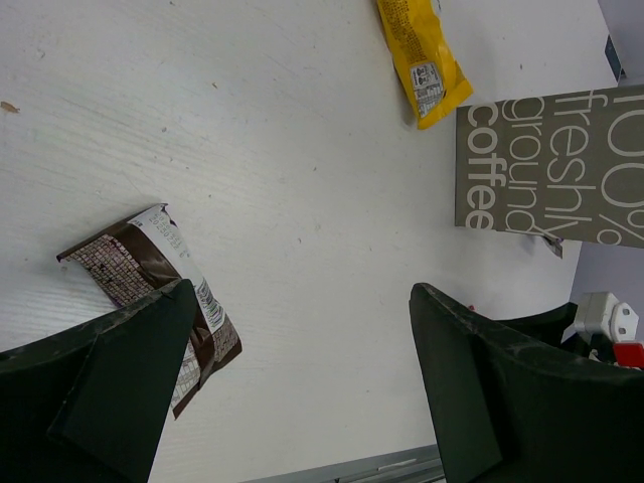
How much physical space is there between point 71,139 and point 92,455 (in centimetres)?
16.8

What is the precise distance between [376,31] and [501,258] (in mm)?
343

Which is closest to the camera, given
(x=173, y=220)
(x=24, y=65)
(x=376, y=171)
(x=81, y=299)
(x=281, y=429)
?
(x=24, y=65)

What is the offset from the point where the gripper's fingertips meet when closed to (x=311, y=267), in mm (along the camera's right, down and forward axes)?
(3, 0, 162)

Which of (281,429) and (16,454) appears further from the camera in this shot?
(281,429)

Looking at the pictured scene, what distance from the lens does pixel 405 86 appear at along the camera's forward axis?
34.3 cm

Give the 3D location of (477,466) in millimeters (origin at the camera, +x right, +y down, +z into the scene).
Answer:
(37, 50, 89)

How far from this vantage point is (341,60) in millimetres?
302

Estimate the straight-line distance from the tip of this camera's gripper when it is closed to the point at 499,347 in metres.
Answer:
0.080

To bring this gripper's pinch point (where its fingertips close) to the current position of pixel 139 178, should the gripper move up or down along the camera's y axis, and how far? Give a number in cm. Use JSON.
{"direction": "up", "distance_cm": 5.4}

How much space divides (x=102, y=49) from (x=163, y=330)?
161 mm

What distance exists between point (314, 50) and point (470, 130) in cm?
19.8

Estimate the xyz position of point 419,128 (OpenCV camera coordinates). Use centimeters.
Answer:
(9.4, -10.5, 35.3)

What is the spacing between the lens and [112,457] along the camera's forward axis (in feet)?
0.299

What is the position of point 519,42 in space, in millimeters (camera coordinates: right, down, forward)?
(251, -248, 478)

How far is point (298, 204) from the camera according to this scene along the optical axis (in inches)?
11.60

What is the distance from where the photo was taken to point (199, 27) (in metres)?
0.230

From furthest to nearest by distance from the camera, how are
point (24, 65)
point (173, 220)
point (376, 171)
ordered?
point (376, 171) > point (173, 220) > point (24, 65)

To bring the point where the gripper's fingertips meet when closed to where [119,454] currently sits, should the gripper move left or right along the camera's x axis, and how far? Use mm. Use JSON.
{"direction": "left", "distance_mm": 42}

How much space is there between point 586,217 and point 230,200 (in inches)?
12.13

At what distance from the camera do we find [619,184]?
320 mm

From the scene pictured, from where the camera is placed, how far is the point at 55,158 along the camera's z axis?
0.636 feet

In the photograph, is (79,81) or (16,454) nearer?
(16,454)

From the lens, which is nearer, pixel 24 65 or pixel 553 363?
pixel 553 363

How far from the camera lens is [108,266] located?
190mm

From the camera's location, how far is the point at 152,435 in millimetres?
114

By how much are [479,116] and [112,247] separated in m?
0.353
